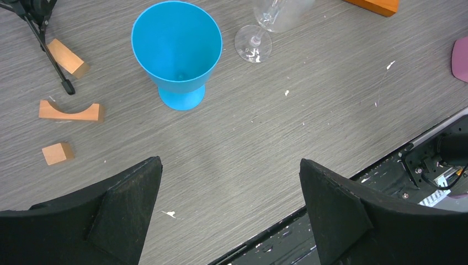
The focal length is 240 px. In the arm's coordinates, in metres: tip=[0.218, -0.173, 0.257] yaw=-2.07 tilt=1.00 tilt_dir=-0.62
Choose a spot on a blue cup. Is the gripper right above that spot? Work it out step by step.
Blue cup: at (176, 32)
Going straight down, the gripper lands at: (201, 161)
Offset right in the picture ≈ -0.040 m
Offset up in the picture ≈ 0.149 m
Picture right, in the arm's axes = (cos(yaw), sin(yaw)) = (cos(-2.07), sin(-2.07)) = (-0.479, -0.878)
Picture up, in the arm's axes = (-sin(yaw), cos(yaw)) = (0.878, -0.479)
Move = offset right × picture right + offset up × picture up = -0.040 × (-0.479, -0.878) + 0.149 × (0.878, -0.479) = (0.150, -0.036) m
Goal = tip + move = (0.218, -0.173) + (0.150, -0.036) = (0.368, -0.209) m
Length of the move = √(0.150² + (-0.036)²) = 0.154 m
Lined up (within 0.02 m)? 0.154 ≥ 0.02, so no
